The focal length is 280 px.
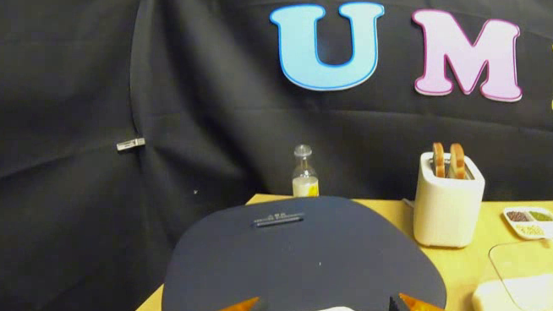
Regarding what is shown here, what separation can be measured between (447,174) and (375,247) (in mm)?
347

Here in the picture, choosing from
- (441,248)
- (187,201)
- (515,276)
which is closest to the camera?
(515,276)

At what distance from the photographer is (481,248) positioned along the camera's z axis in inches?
15.61

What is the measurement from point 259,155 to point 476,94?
26.30 inches

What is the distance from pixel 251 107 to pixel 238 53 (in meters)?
0.204

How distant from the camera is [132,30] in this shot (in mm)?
817

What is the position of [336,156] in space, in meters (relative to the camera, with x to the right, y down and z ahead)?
(0.169, 0.003, 0.744)

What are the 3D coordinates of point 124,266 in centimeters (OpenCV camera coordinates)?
(-52.7, 38.7, 72.2)

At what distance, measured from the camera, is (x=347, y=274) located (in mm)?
185

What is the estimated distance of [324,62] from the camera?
704mm

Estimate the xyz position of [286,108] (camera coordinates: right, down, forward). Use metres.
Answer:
(0.024, -0.152, 0.760)

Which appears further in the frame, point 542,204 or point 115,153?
point 115,153

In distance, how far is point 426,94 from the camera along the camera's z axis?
0.635m

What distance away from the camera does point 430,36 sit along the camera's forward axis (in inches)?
23.25

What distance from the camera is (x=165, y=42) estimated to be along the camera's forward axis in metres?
0.838

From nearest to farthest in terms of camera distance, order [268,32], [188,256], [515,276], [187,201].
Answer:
[188,256]
[515,276]
[268,32]
[187,201]

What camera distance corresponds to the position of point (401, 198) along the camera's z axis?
71.4 centimetres

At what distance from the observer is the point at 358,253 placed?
209mm

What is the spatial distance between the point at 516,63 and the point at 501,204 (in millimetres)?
487

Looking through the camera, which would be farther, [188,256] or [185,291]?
[188,256]

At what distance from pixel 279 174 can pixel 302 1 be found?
60.2 cm

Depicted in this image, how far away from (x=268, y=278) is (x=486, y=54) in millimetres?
814

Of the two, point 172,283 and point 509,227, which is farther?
point 509,227
